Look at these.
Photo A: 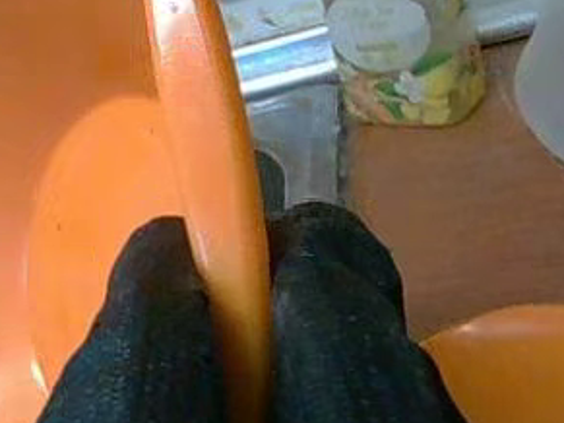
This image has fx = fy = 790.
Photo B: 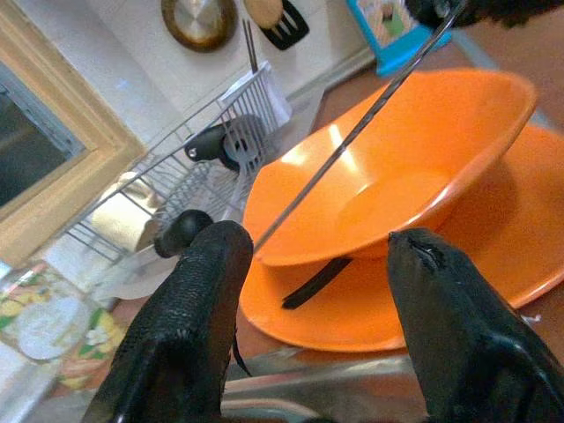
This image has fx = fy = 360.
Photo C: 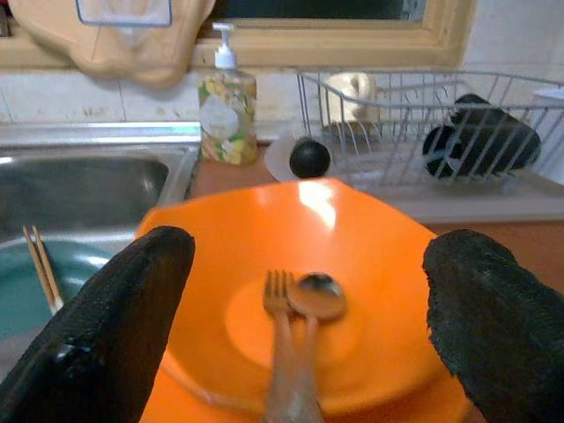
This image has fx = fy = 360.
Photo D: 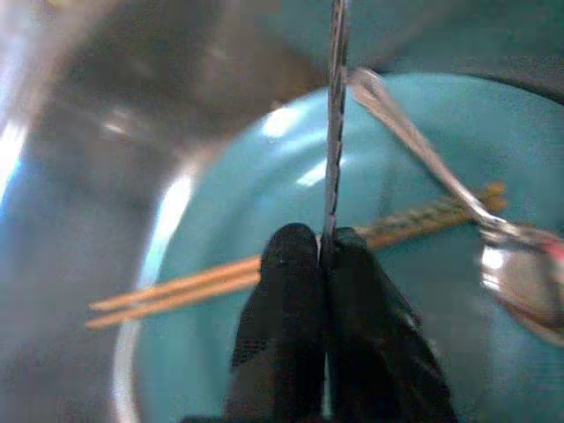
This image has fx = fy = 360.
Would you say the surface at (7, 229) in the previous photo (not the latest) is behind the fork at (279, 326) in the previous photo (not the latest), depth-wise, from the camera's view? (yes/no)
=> yes
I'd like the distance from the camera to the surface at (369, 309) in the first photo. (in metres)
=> 0.072 m
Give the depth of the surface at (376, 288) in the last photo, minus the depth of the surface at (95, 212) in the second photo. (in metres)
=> -0.406 m
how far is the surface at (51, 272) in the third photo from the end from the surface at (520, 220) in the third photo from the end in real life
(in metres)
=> 0.410 m
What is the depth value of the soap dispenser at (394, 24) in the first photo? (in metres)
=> 0.441 m
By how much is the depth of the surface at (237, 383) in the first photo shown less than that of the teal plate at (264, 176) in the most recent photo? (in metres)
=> 0.138 m
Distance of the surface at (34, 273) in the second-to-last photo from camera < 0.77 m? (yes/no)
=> yes
